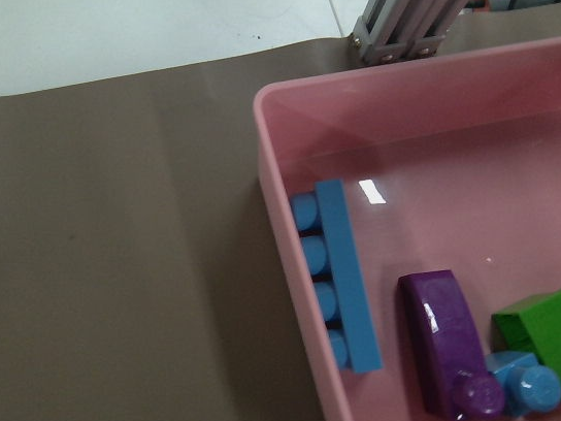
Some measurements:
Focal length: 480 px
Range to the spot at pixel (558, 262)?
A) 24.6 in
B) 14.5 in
B)
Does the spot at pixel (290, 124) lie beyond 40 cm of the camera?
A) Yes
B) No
B)
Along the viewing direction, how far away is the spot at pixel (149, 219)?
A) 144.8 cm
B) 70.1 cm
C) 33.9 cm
C)
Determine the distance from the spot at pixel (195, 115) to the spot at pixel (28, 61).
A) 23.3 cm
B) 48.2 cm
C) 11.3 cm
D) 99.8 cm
A)
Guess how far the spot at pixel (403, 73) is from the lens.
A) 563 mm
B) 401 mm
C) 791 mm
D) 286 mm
D)
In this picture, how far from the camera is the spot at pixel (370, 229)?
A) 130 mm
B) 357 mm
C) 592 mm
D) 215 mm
B)
